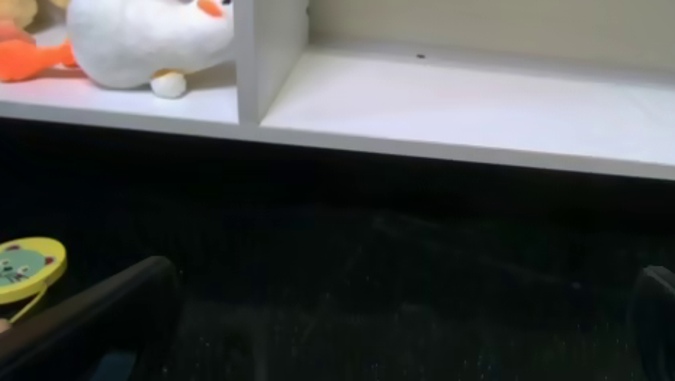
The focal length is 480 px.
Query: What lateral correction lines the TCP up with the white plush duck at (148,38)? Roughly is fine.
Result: 7 in left
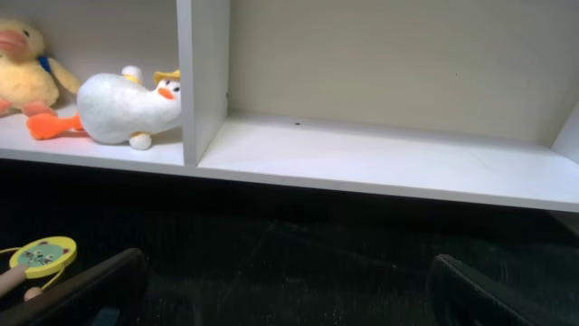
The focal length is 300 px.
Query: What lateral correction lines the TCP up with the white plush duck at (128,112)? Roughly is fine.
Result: 7 in left
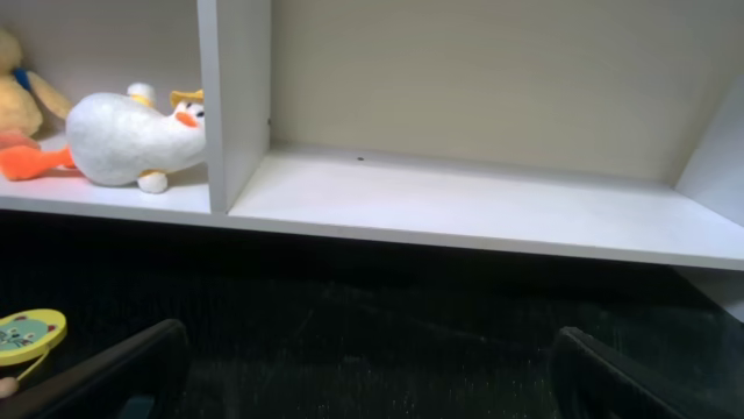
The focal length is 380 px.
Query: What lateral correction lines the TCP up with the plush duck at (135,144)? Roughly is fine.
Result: 7 in left
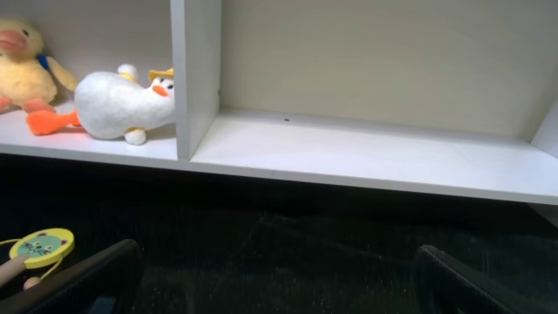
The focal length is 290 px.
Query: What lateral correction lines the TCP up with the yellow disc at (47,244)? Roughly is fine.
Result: 9 in left
